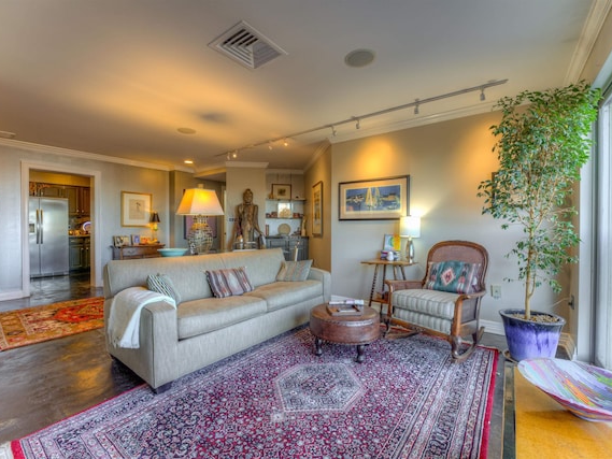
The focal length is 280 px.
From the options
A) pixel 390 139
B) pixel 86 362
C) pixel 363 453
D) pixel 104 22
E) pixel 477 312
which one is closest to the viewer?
pixel 363 453

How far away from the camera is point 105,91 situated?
2.76 m

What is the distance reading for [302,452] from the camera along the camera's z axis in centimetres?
139

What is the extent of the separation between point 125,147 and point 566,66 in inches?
230

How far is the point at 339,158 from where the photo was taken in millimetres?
4377

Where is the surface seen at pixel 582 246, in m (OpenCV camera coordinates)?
(2.35, 0.15, 2.49)

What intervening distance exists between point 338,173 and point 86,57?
10.5 feet

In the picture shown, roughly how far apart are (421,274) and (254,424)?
280 centimetres

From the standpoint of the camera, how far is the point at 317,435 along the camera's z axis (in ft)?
4.96

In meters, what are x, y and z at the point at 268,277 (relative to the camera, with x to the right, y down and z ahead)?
(-0.48, 0.61, 3.50)

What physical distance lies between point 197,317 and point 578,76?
3833mm

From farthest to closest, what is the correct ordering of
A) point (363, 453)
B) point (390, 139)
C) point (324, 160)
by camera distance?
1. point (324, 160)
2. point (390, 139)
3. point (363, 453)

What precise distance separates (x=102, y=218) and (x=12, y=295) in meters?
1.78

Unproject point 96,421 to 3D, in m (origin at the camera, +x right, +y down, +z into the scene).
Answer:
(-1.21, 1.11, 1.57)

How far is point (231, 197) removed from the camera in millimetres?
5814

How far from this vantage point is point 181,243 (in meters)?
6.40

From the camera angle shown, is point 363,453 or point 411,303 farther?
point 411,303

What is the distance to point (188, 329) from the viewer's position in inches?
80.0

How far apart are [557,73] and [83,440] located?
4.42m

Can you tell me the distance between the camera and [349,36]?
2.03 meters

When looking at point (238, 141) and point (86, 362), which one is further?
point (238, 141)

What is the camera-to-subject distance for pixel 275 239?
6.02 m
